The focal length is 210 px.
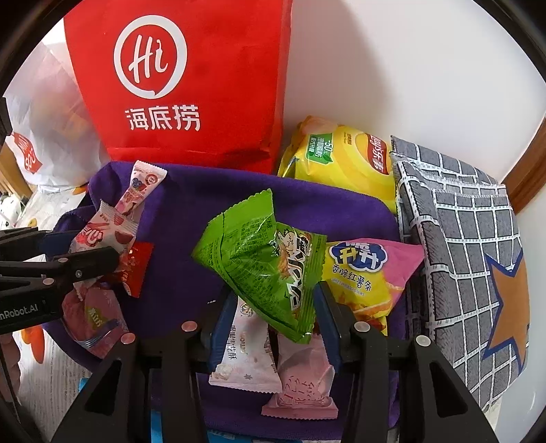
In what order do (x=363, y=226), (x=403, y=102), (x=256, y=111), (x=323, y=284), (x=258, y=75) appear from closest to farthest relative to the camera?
1. (x=323, y=284)
2. (x=258, y=75)
3. (x=256, y=111)
4. (x=363, y=226)
5. (x=403, y=102)

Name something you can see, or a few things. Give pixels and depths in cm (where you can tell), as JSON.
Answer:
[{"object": "star", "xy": [511, 299]}, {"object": "yellow chip bag", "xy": [341, 159], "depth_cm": 20.6}, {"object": "green snack packet", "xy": [266, 263], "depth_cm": 9.2}, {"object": "pink sweet-potato-stick packet", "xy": [369, 273], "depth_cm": 11.3}]

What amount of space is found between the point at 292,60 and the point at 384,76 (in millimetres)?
112

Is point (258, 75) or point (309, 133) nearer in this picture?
point (258, 75)

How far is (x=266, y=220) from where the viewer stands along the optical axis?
8.8 cm

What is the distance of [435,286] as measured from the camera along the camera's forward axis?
11.7cm

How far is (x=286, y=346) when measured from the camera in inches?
4.68

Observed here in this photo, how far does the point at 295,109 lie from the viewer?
249mm

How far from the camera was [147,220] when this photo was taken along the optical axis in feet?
0.64

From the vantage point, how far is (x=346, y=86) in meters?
0.21

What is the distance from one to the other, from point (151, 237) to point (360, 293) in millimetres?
188

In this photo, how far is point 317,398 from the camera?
99 millimetres

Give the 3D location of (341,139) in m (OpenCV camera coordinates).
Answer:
(0.076, -0.093, 0.218)

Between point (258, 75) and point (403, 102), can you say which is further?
point (403, 102)

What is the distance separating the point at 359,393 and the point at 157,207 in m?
0.23

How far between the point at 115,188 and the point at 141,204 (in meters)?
0.08

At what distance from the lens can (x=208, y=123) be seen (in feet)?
0.54

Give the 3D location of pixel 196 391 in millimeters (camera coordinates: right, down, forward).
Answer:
(-24, 51, 45)
